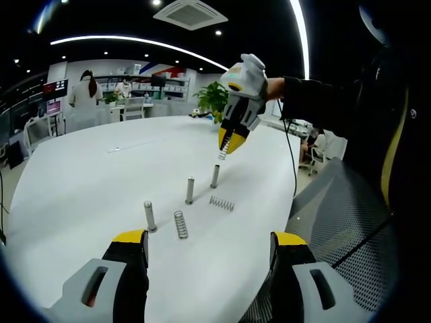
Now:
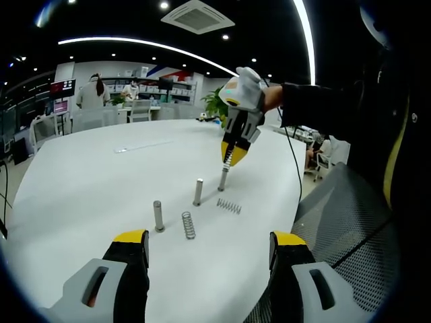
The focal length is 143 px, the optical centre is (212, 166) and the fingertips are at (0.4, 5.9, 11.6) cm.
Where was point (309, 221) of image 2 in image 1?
[304, 218]
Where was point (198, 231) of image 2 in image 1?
[191, 230]
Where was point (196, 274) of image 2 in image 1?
[190, 274]
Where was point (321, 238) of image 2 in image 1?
[316, 235]
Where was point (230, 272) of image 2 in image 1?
[225, 271]
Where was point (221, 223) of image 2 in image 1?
[215, 221]
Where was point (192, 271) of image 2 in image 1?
[187, 271]
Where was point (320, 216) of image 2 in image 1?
[315, 213]
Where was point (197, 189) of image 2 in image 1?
[189, 187]
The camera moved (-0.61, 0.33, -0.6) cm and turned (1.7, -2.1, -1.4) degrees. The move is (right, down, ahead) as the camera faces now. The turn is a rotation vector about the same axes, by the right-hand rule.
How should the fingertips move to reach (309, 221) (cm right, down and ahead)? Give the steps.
Same point in image 1: (304, 218)
Lens distortion: too large to triangulate
Depth by eye ≈ 23.8 cm
Right of the camera ≈ 20.8 cm
Down from the camera ≈ 11.8 cm
Offset = (right, down, depth) − fingertips = (20.8, 11.8, 23.8) − (0.4, 5.9, 11.6) = (20.4, 5.9, 12.2) cm
Is that point where the fingertips would close? no
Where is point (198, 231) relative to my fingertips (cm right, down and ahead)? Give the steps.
Same point in image 1: (191, 230)
Lens distortion: small
With the camera's turn undone = (191, 230) rotated by (-1.7, 2.1, 1.4) degrees = (194, 234)
Parallax in x = 194 − 198 = -4 px, too small to triangulate
Depth by eye ≈ 22.1 cm
Right of the camera ≈ -2.4 cm
Down from the camera ≈ 10.8 cm
Offset = (right, down, depth) − fingertips = (-2.4, 10.8, 22.1) − (0.4, 5.9, 11.6) = (-2.8, 4.9, 10.5) cm
Is that point where the fingertips would close? no
